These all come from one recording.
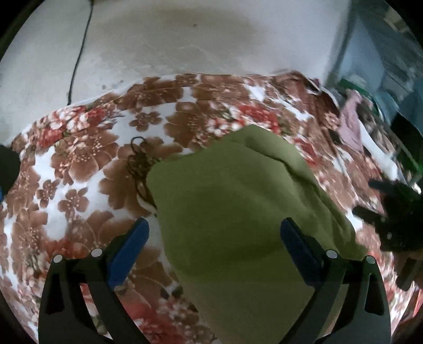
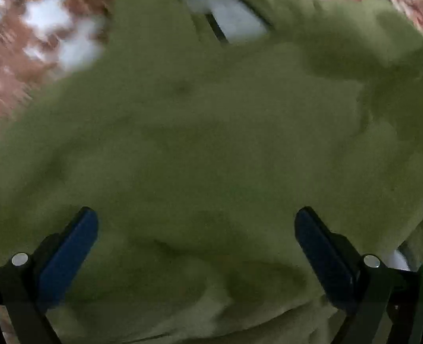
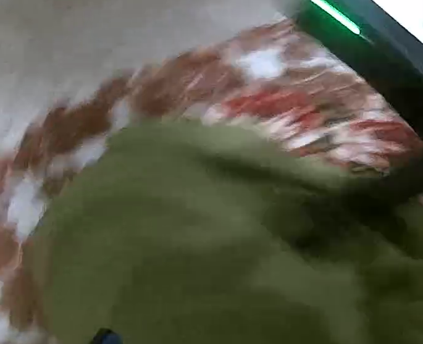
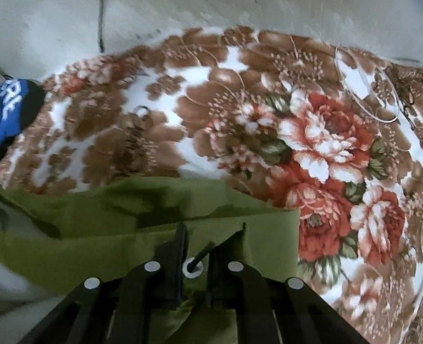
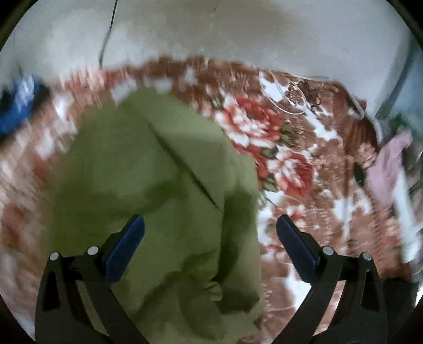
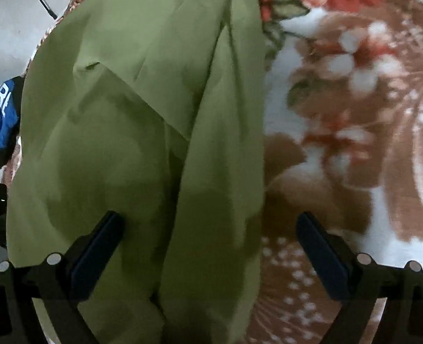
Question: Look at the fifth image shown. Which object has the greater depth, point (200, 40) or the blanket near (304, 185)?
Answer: point (200, 40)

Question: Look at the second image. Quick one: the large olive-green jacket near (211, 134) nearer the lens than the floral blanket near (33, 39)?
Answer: yes

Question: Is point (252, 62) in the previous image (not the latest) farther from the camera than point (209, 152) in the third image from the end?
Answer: yes

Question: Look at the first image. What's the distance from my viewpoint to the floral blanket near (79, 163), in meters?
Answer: ~0.287 m

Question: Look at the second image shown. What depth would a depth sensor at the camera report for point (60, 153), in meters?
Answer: ~0.162 m

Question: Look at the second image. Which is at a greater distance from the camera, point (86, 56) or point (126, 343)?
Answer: point (86, 56)

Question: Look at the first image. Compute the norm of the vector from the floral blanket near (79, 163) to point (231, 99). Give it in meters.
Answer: ~0.479 m

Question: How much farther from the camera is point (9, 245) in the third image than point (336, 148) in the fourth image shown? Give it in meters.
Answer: 0.216 m

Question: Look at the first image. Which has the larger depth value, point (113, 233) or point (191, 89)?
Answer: point (191, 89)

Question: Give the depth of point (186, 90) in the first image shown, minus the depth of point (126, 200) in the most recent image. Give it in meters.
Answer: 0.341 m

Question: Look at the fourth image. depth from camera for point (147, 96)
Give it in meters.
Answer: ~0.369 m

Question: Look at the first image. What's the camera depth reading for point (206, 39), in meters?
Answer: ~0.410 m

